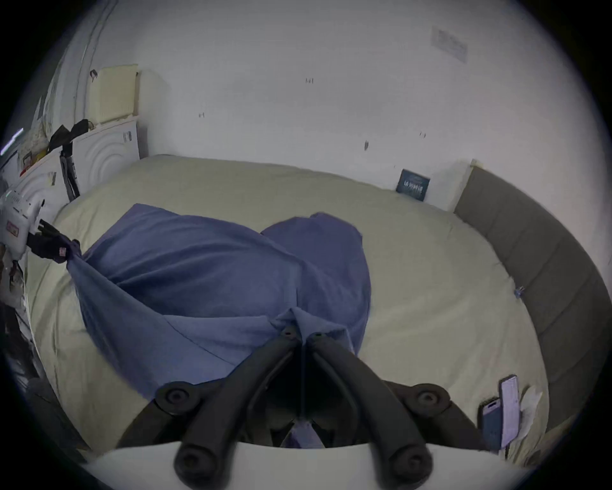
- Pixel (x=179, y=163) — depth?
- 767 mm
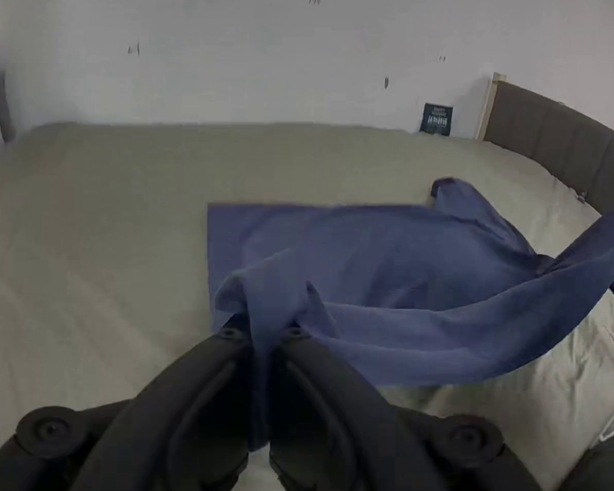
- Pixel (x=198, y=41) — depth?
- 766 mm
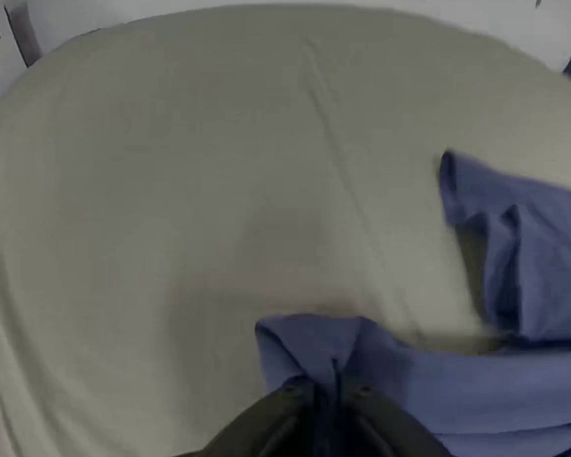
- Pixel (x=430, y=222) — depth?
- 166 mm
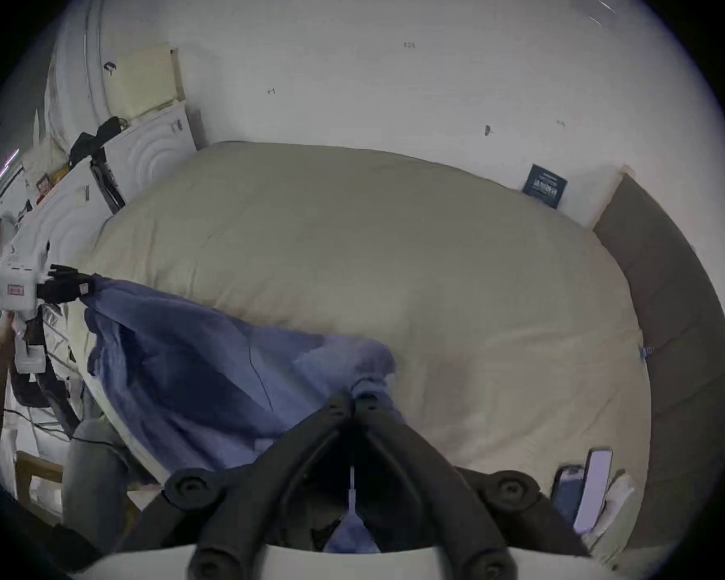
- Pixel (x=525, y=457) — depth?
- 215 mm
